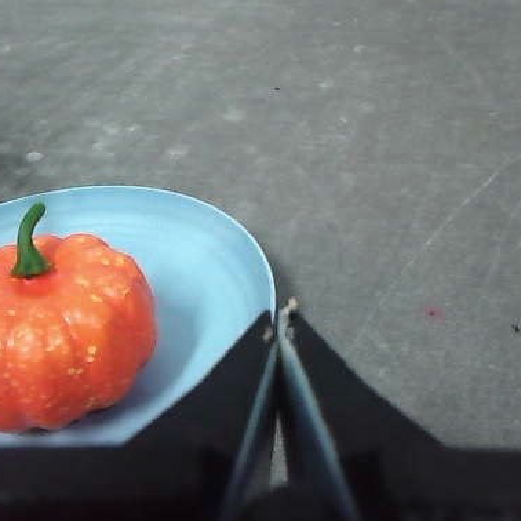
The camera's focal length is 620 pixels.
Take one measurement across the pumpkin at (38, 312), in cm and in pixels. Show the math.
Actual span ~ 7.7 cm
Opposite edges: (8, 246), (85, 414)
Span in pixels = sqrt((85 - 8)**2 + (414 - 246)**2) = 185 px
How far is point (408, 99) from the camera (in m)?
0.479
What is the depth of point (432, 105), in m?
0.468
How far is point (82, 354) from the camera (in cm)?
22.4
